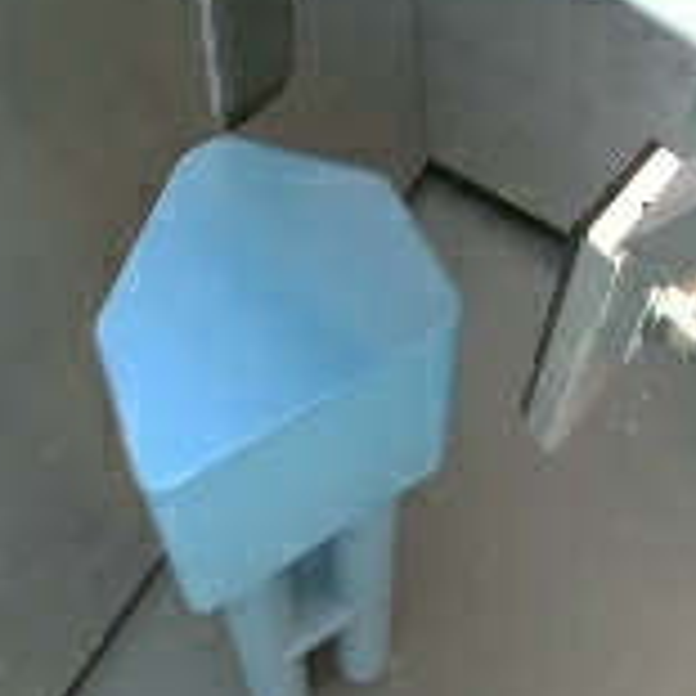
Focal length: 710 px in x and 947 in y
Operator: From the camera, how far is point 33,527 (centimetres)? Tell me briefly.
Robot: Roughly 23.8 centimetres.
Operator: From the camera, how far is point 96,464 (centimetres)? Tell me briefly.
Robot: Roughly 25.2 centimetres.
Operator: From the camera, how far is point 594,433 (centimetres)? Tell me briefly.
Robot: Roughly 29.4 centimetres.
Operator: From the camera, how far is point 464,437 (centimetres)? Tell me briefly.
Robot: Roughly 29.4 centimetres.
